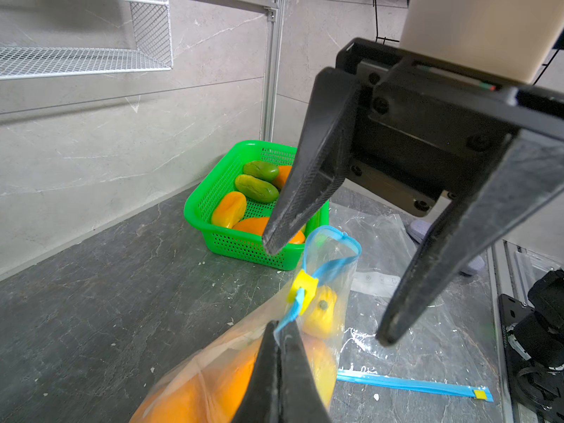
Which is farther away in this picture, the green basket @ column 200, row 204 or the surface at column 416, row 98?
green basket @ column 200, row 204
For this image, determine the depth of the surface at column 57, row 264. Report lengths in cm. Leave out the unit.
41.5
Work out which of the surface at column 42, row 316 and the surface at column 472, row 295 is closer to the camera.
surface at column 42, row 316
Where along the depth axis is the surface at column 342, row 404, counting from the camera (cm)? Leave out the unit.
31.7
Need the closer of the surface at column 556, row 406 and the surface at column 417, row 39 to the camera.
surface at column 417, row 39
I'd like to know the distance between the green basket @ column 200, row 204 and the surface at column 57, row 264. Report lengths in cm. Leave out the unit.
25.7
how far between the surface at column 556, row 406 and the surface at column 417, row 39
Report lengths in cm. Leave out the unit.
50.6
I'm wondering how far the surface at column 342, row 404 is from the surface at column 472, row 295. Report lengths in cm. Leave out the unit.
34.9
